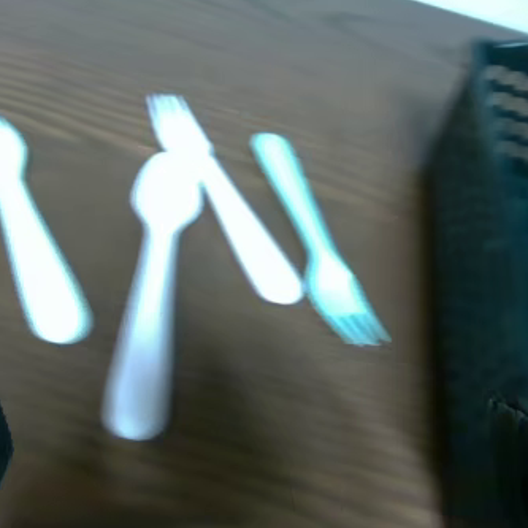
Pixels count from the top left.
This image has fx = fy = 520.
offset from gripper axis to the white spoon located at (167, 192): 4.1 centimeters to the left and 2.8 centimeters down.
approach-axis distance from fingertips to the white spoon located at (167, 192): 19.7 centimeters.
